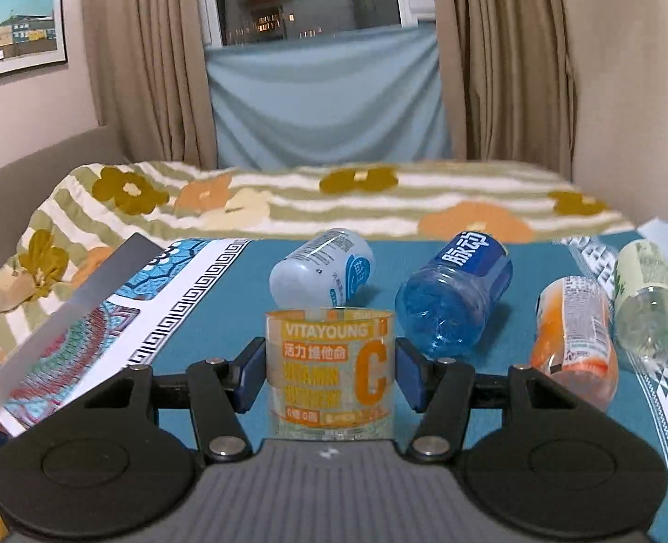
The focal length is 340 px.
- How do the spot at pixel (x=458, y=124) and the spot at pixel (x=429, y=267) compare, which is closer to the camera?
- The spot at pixel (x=429, y=267).
- If I drew a straight line from the spot at pixel (x=369, y=182) to the spot at pixel (x=429, y=267), how long would it be?
- 88 centimeters.
- Depth comparison between the spot at pixel (x=544, y=78) and the spot at pixel (x=542, y=486): which is farther?
- The spot at pixel (x=544, y=78).
- camera to the spot at pixel (x=369, y=182) distance pls
- 106 centimeters.
- How far away does the spot at pixel (x=61, y=243) sit from the point where this was shot?
- 82 centimeters.
- How far is the spot at pixel (x=242, y=378) from me, looking through this camera?
- 10 centimeters.
